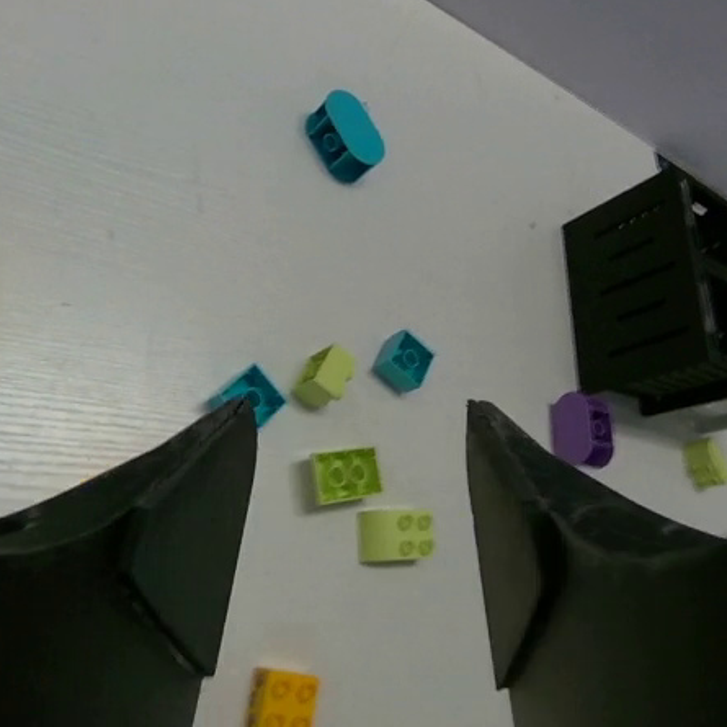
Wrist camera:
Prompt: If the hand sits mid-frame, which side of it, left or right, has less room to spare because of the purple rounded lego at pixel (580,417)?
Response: right

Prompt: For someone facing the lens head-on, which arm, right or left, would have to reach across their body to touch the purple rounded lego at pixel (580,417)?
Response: right

